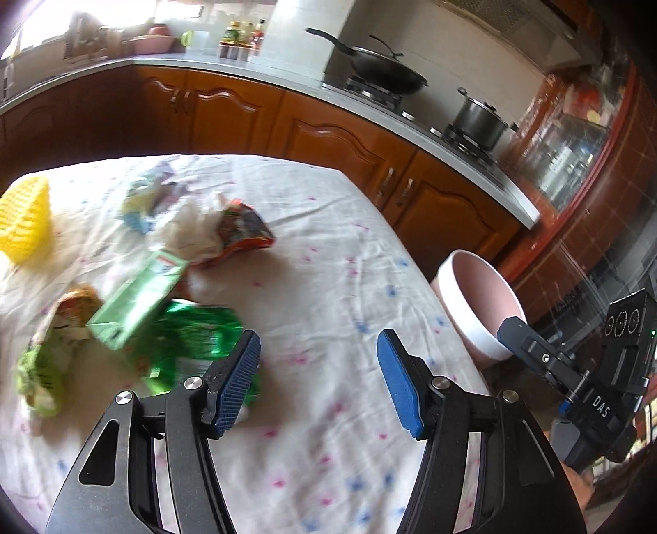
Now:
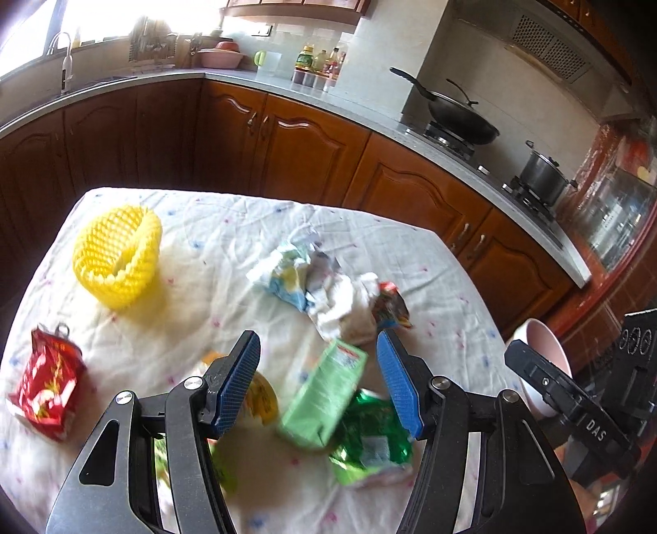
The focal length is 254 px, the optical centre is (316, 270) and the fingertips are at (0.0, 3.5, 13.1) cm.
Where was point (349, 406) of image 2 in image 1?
[159, 315]
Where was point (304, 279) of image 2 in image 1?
[150, 205]
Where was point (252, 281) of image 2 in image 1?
[118, 221]
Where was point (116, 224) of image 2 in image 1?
[21, 194]
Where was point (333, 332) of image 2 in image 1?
[157, 245]
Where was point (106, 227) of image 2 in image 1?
[14, 196]
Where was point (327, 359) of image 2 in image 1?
[146, 270]
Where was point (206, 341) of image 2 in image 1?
[73, 275]
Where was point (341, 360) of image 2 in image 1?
[159, 269]
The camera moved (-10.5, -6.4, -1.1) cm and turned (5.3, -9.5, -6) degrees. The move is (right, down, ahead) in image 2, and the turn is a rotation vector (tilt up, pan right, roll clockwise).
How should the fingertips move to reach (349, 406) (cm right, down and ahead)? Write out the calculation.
Same point in image 1: (159, 315)
Lens distortion: too large to triangulate
Depth ≈ 16.5 cm
Right of the camera ≈ 2.4 cm
Down from the camera ≈ 10.0 cm
From the fingertips = (right, down, depth) - fingertips = (2.4, 10.0, 16.5) - (0.0, 3.5, 13.1) = (2.4, 6.5, 3.4) cm
Between the fingers? no
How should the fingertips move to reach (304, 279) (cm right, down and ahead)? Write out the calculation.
Same point in image 1: (150, 205)
Lens distortion: too large to triangulate
Depth ≈ 23.4 cm
Right of the camera = (x - centre x) * depth / focal length = (304 - 316) * 23.4 / 254 = -1.1 cm
Down from the camera = (y - centre y) * depth / focal length = (279 - 270) * 23.4 / 254 = 0.8 cm
From the fingertips = (right, down, depth) - fingertips = (-1.1, 0.8, 23.4) - (0.0, 3.5, 13.1) = (-1.1, -2.7, 10.3) cm
Between the fingers? no
